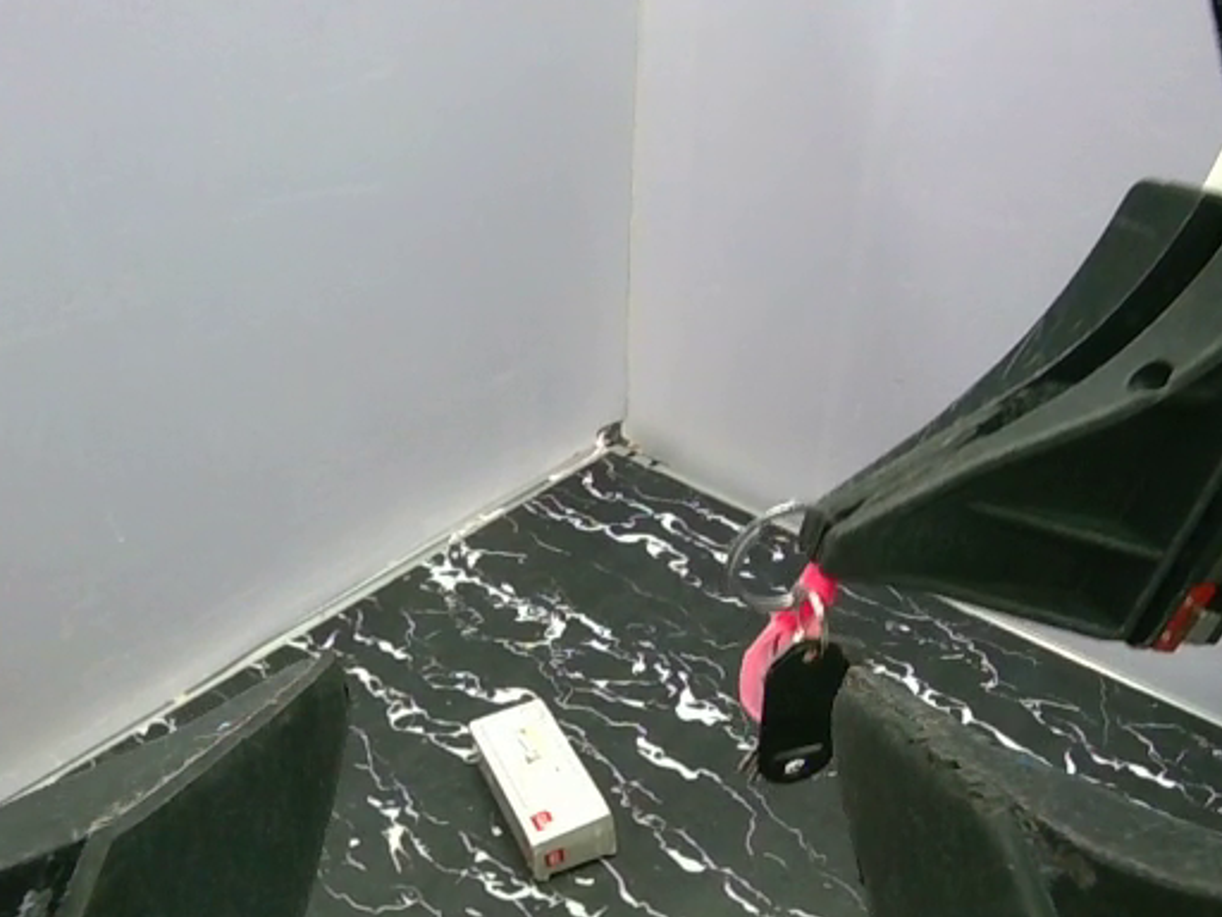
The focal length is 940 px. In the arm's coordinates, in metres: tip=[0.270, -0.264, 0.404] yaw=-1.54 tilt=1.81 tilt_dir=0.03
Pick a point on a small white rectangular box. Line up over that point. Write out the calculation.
Small white rectangular box: at (552, 803)
Where the gripper would land: below the image
Offset right in the image ~ -0.021 m
Offset up in the image ~ 0.269 m
Image right, in the arm's axes = (cos(yaw), sin(yaw)) = (cos(-1.54), sin(-1.54)) = (0.031, -1.000)
Image up, in the arm's axes = (-sin(yaw), cos(yaw)) = (1.000, 0.031)
Move = offset right * image right + offset up * image up = -0.021 * (0.031, -1.000) + 0.269 * (1.000, 0.031) = (0.268, 0.029) m
Goal = tip + move = (0.270, -0.264) + (0.268, 0.029) = (0.538, -0.235) m
Distance to move = sqrt(0.268**2 + 0.029**2) = 0.270 m
Lined up before the move (within 0.02 m)? 0.270 >= 0.02, so no
